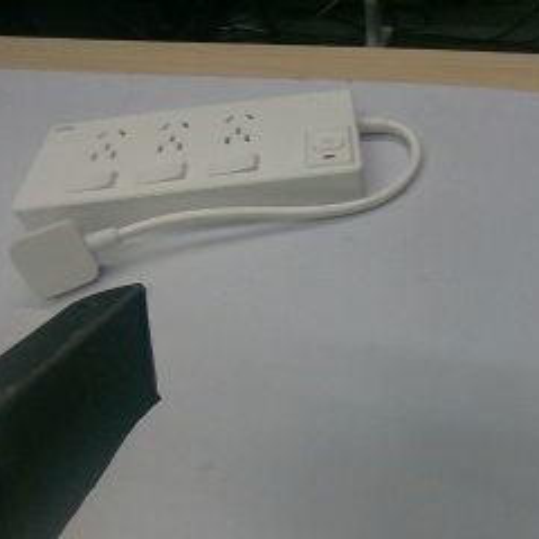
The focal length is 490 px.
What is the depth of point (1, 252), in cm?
30.2
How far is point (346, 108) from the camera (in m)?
0.32
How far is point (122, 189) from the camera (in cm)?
29.1
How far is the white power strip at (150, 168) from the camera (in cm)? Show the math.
Physical size ~ 21.0 cm
Edge pixels: (25, 183), (357, 144)
Size in pixels = sqrt((357 - 25)**2 + (183 - 144)**2) = 334 px
Distance = focal length * physical size / size in pixels = 490 * 21.0 / 334 = 30.8 cm
